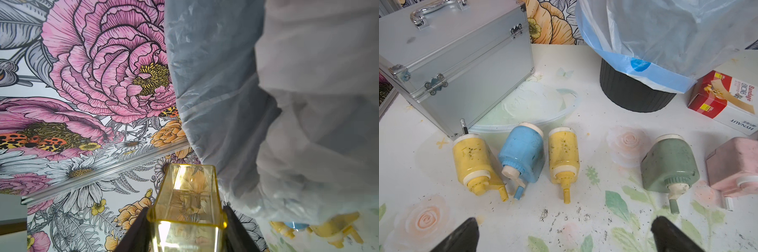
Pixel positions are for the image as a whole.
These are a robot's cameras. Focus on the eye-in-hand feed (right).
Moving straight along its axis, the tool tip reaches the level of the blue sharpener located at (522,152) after 157 mm.
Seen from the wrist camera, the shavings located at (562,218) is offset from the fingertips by 10 mm to the left.
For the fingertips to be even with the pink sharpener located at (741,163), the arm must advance 155 mm.
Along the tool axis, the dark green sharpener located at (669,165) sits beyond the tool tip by 147 mm.
